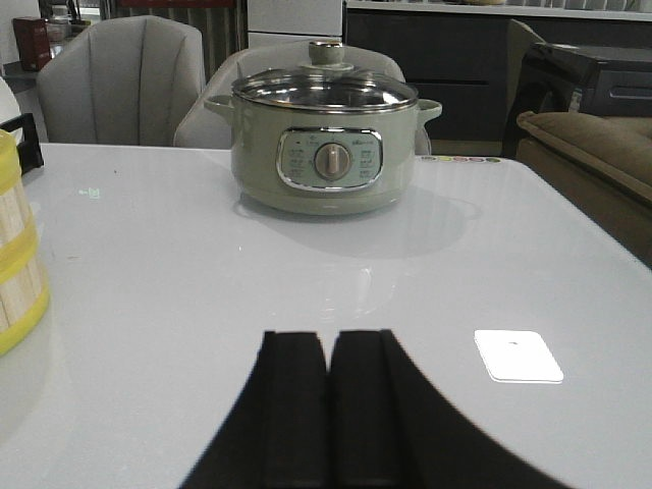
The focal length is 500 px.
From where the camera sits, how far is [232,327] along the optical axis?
16.54 inches

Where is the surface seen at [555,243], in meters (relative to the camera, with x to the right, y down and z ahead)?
(0.274, 0.013, 0.595)

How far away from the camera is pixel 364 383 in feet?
0.426

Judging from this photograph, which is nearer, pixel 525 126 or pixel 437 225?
pixel 437 225

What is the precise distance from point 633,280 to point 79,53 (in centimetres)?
144.6

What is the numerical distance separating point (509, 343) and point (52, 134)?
142.9 centimetres

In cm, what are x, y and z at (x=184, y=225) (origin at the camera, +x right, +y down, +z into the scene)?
(-16.3, -0.8, 59.5)

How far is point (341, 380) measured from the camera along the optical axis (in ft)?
0.435

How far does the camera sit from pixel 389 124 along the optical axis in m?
0.578

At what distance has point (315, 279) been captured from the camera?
49.4cm

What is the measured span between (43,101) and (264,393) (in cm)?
154.5

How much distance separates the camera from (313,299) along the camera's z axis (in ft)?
1.516

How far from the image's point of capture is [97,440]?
312 millimetres

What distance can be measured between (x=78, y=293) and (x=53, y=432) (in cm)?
16.5

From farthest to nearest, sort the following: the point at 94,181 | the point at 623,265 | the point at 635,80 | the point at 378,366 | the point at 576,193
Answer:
1. the point at 635,80
2. the point at 576,193
3. the point at 94,181
4. the point at 623,265
5. the point at 378,366

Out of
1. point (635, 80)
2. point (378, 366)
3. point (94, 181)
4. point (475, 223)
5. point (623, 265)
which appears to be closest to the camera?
point (378, 366)

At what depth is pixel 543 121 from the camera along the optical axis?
1.588 metres

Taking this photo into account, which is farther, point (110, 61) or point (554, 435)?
point (110, 61)

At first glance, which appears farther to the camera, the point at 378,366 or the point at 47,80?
the point at 47,80

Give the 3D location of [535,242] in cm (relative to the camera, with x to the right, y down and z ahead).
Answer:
(25.1, 1.2, 59.5)

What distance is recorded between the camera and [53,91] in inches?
54.68

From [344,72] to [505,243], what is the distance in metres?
0.281

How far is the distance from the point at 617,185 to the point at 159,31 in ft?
4.165
